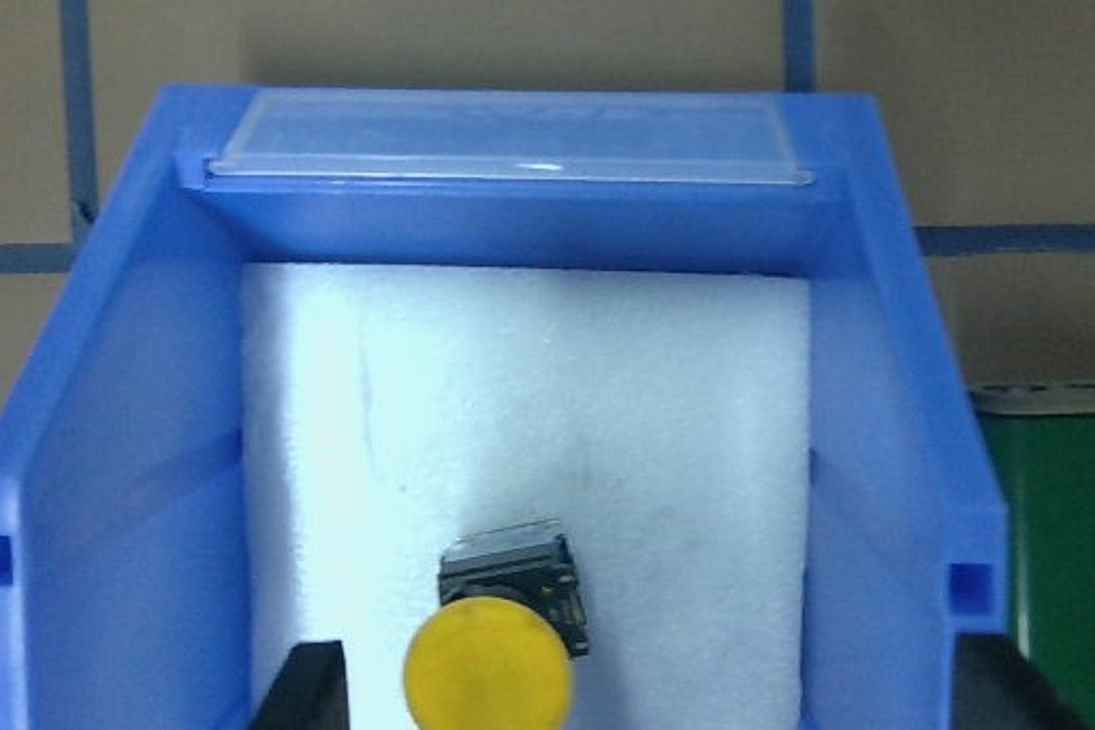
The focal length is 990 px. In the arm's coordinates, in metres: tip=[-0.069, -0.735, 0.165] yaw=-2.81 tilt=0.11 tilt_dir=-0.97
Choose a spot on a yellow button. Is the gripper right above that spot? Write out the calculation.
Yellow button: pixel (485, 669)
Where the gripper would land: (623, 497)
Offset right in the image ≈ -0.032 m
Offset up in the image ≈ -0.022 m
Image right, in the arm's axes = (cos(yaw), sin(yaw)) = (cos(-2.81), sin(-2.81)) = (-0.946, -0.326)
Image up, in the arm's axes = (-sin(yaw), cos(yaw)) = (0.326, -0.946)
Move = offset right * image right + offset up * image up = -0.032 * (-0.946, -0.326) + (-0.022) * (0.326, -0.946) = (0.023, 0.031) m
New position = tip + move = (-0.069, -0.735) + (0.023, 0.031) = (-0.046, -0.704) m
Distance to move = sqrt(0.023^2 + 0.031^2) = 0.039 m
Lined up (within 0.02 m)? 0.039 >= 0.02, so no
